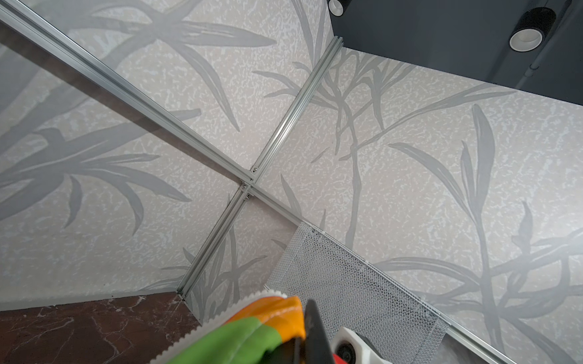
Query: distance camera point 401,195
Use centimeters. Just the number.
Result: 59.9
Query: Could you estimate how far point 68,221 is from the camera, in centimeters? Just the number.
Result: 42.4
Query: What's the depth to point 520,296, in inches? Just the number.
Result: 17.9
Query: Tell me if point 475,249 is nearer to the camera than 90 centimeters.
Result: Yes
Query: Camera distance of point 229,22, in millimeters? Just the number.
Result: 498
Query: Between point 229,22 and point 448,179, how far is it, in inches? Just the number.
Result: 24.9
